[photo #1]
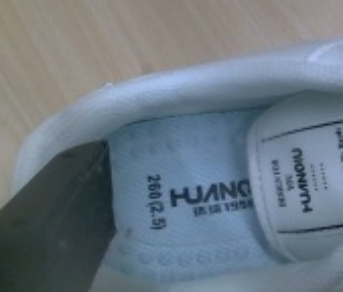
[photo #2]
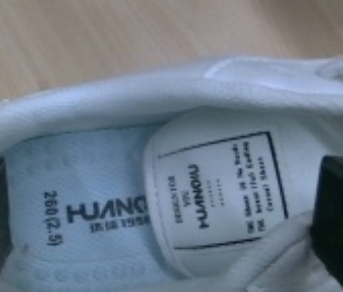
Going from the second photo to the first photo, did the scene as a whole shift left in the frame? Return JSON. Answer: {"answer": "no"}
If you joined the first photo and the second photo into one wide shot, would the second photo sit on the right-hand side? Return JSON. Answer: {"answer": "yes"}
